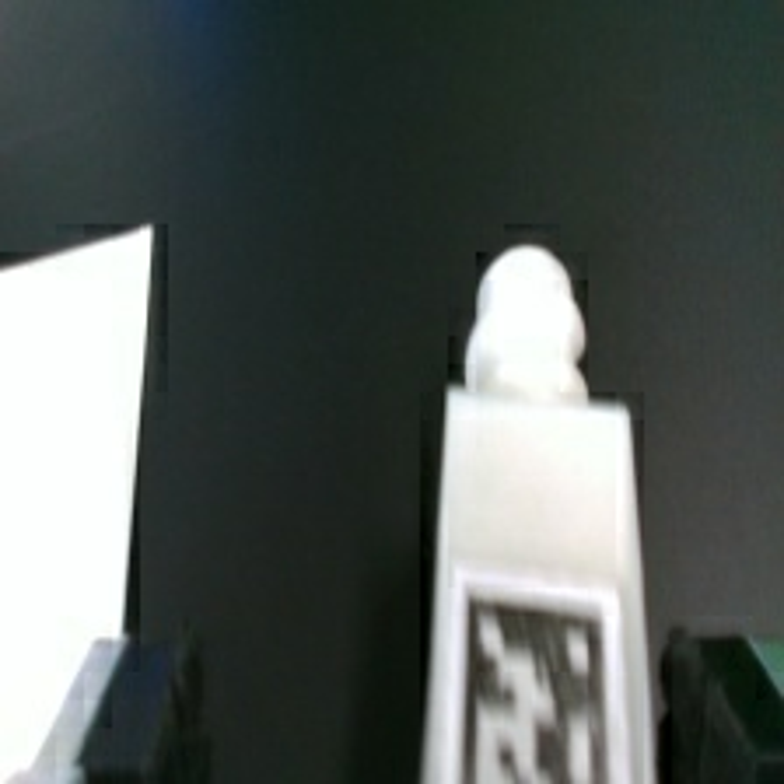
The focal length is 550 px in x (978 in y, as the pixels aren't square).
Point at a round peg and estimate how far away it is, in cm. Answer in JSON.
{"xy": [526, 323], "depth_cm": 10.6}
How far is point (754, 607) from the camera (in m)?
0.111
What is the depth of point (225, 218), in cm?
15.7
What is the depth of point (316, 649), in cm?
11.4
